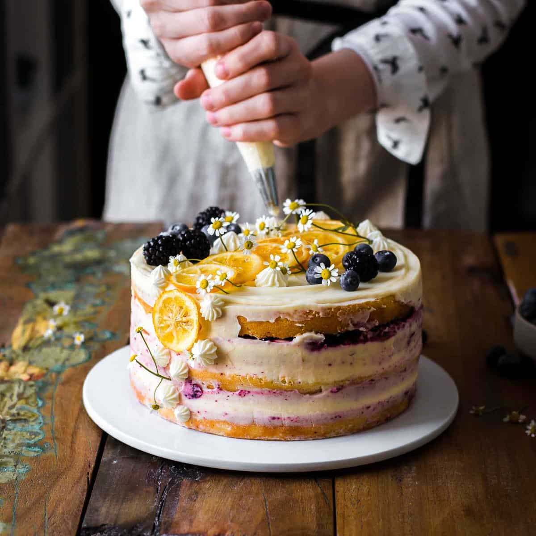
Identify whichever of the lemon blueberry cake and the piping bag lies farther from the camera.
The piping bag is further.

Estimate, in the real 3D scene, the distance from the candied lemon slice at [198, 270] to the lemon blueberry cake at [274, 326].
That's roughly 7.2 cm.

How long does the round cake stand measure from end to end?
I'd guess 24.3 cm.

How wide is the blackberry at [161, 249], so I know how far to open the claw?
Something like 2.1 cm.

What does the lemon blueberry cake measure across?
My estimate is 19.8 cm.

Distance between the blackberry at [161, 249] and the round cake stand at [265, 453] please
~16.5 cm

